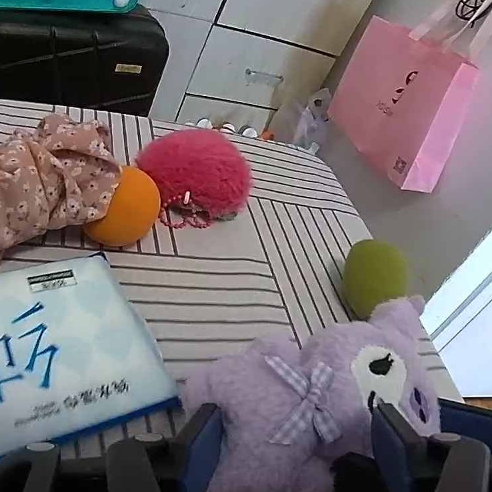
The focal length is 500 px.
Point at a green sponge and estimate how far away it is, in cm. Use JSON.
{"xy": [375, 277], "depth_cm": 28.2}
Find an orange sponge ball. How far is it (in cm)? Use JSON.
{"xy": [125, 213], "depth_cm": 22.1}
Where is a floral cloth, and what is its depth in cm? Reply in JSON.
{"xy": [5, 197], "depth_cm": 17.4}
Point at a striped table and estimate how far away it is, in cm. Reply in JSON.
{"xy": [212, 283], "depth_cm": 25.8}
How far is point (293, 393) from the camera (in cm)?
16.2
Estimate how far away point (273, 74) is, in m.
1.139
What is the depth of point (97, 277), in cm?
20.8
